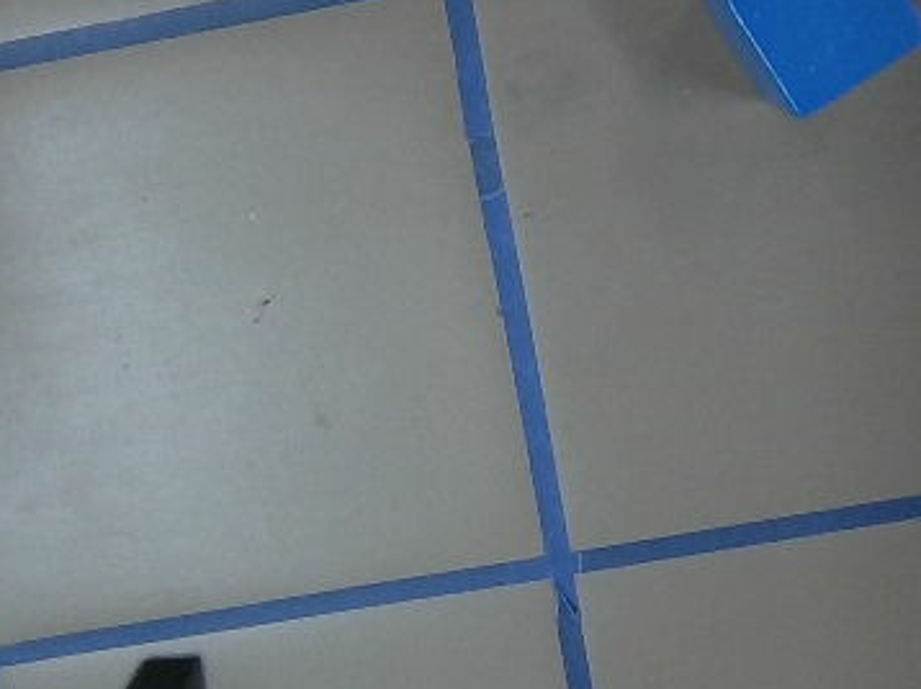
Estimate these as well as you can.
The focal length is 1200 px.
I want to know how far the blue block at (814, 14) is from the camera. 383 mm
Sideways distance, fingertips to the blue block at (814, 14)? 96 mm to the right
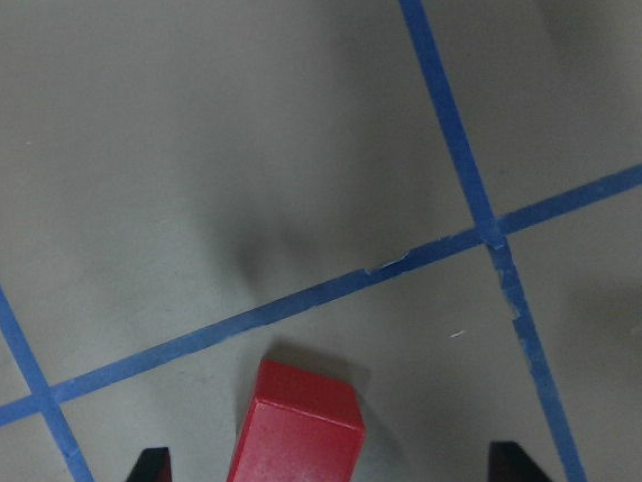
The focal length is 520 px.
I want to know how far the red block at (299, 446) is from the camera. 219 mm
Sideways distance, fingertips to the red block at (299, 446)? 7 mm to the left
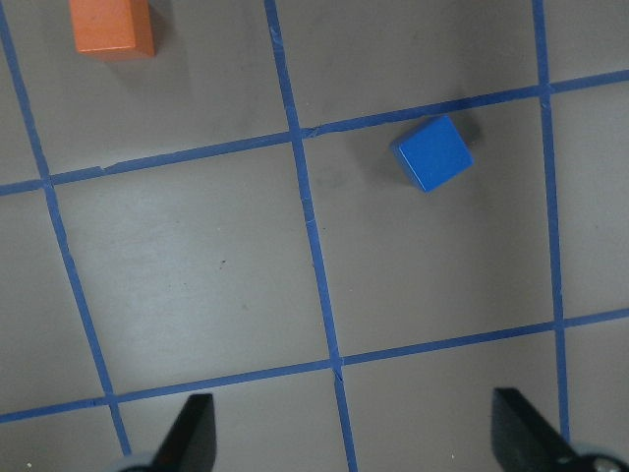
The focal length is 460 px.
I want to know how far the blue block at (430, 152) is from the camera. 390 mm
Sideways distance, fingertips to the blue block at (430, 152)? 85 mm to the right
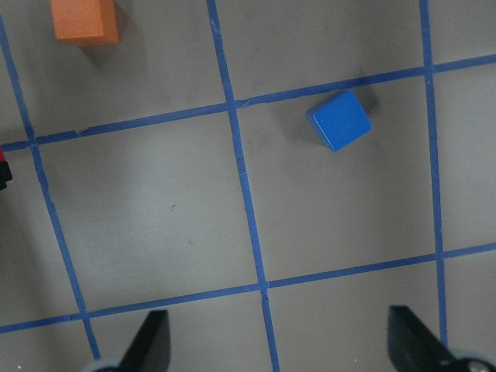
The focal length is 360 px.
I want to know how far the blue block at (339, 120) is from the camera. 388 mm
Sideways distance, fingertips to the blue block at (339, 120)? 84 mm to the right
